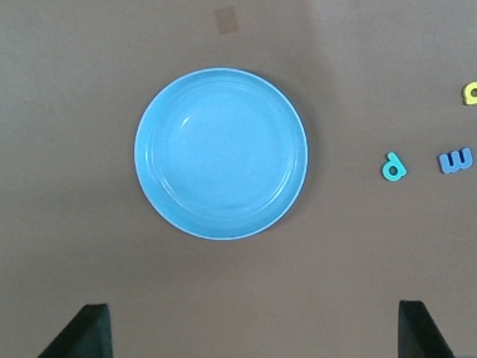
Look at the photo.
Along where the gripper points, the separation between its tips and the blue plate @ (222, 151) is 41 cm.
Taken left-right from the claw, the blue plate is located 7 cm left.
